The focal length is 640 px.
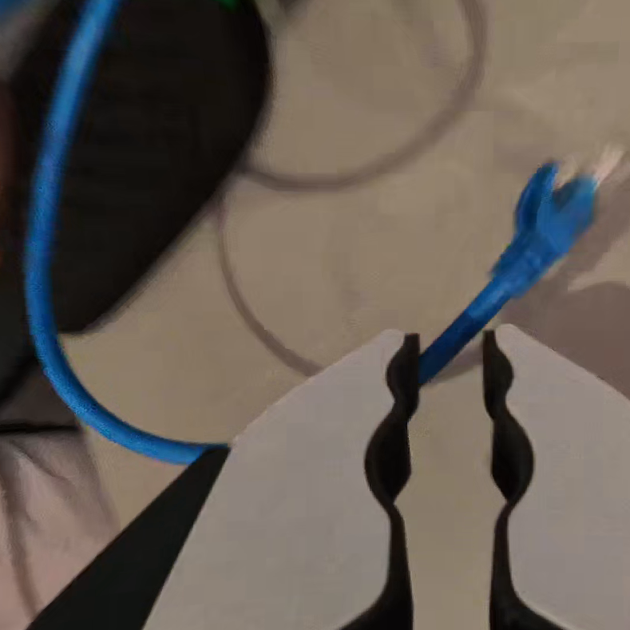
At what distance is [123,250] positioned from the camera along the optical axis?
0.962ft

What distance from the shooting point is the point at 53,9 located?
1.068 feet

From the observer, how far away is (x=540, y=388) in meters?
0.102

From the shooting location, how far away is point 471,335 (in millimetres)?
142

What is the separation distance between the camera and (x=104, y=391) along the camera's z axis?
32.5 centimetres

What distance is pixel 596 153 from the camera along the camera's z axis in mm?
174

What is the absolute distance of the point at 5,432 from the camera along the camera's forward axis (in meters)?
0.531

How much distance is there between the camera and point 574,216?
0.469 ft

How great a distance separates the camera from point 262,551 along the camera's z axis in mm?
79
